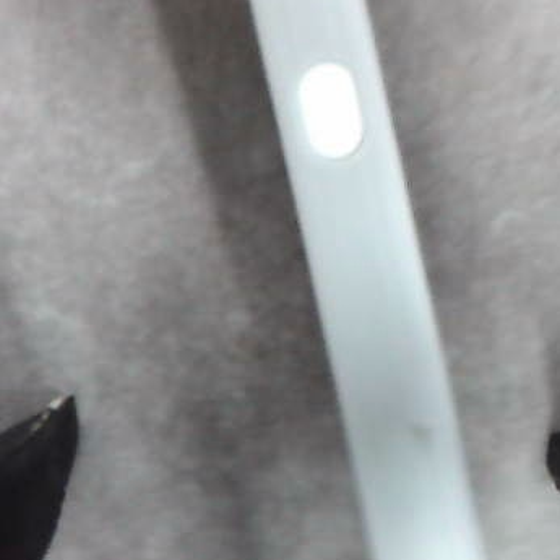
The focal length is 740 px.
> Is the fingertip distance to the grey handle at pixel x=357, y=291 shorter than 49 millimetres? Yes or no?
Yes.
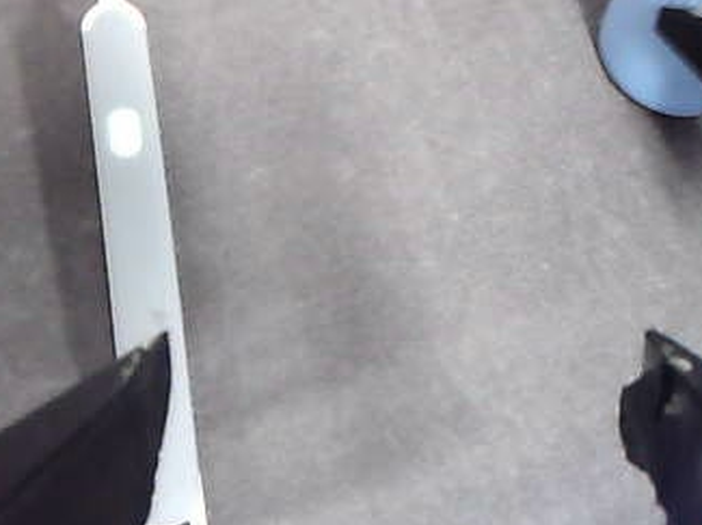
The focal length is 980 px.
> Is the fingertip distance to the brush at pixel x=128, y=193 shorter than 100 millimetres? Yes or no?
No.
